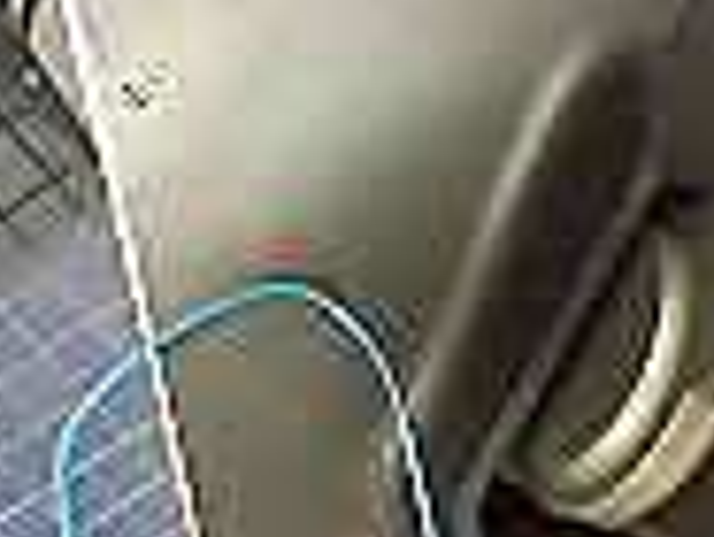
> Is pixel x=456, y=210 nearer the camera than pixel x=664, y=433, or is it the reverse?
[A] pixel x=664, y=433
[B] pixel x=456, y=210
A
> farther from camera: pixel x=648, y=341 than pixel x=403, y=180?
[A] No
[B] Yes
A
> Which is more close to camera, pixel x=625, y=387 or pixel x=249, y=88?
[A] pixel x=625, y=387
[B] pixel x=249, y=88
A
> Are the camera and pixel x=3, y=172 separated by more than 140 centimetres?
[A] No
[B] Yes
A
